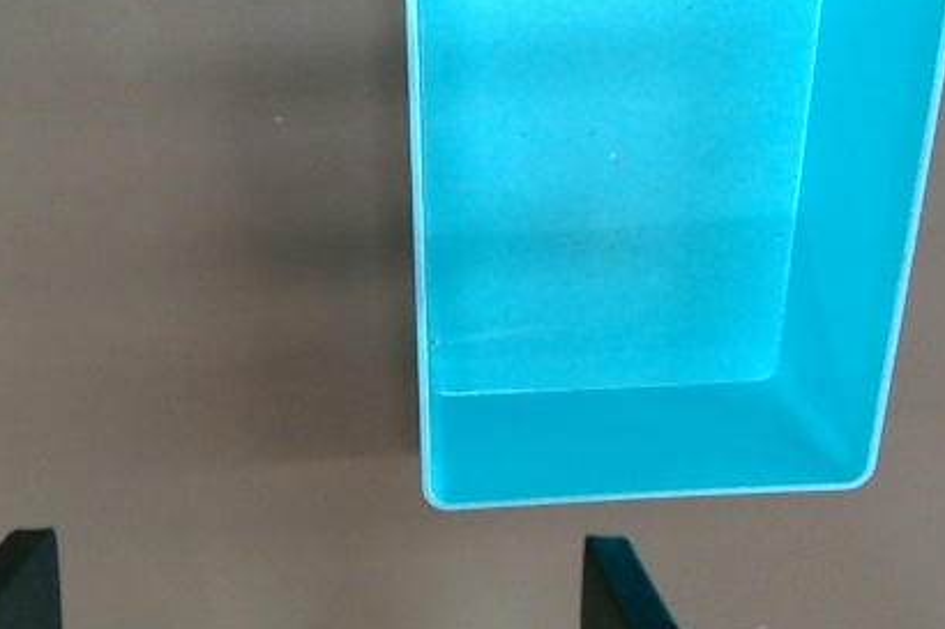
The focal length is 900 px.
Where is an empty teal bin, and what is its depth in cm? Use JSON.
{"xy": [879, 139], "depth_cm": 44.0}
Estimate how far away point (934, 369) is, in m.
0.563
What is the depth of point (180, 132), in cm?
49.8
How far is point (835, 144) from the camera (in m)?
0.477
